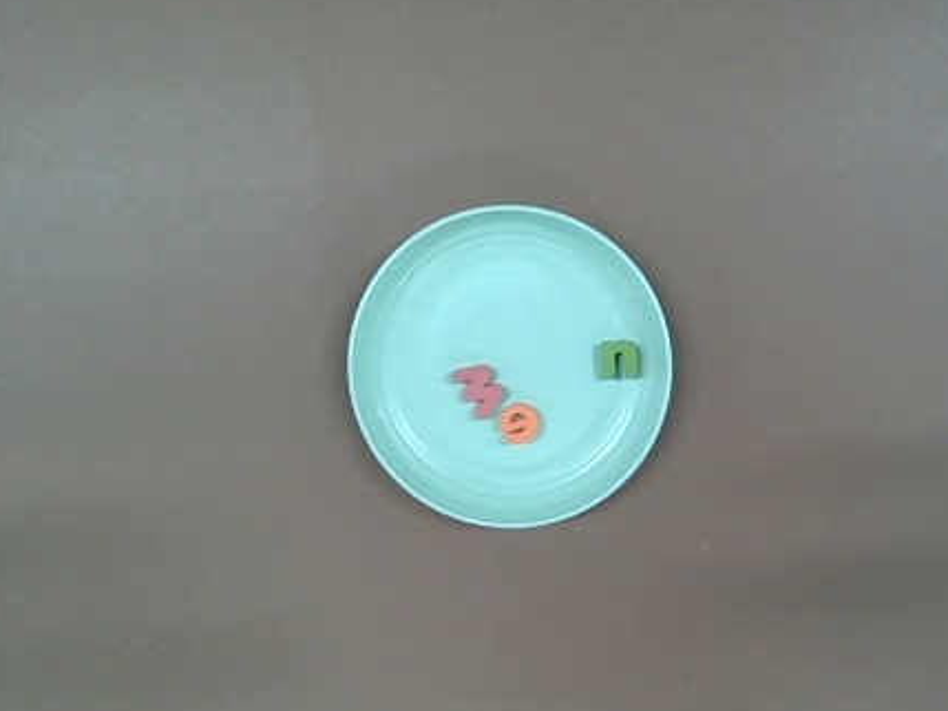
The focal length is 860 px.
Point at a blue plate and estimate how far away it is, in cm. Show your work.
Location: (513, 290)
Opposite edges: (350, 366), (670, 366)
Size in the image = 670 - 350 = 320 px
Physical size ≈ 19.6 cm
Distance = focal length * physical size / size in the image = 860 * 19.6 / 320 = 52.7 cm
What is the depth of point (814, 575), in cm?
57.9
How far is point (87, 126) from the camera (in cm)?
51.1
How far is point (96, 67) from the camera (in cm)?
50.4
